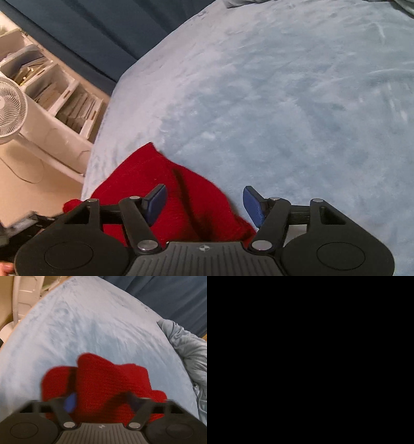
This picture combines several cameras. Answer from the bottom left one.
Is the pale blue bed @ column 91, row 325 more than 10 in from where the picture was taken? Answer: yep
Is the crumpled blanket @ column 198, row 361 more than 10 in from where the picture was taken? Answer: yep
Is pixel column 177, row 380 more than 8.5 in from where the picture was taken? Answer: yep
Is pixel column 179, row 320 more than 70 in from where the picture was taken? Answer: nope
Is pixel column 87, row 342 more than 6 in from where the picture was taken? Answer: yep
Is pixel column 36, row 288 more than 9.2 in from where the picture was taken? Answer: yep
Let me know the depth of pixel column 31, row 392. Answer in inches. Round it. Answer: 7
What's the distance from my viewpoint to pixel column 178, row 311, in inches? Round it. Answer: 41
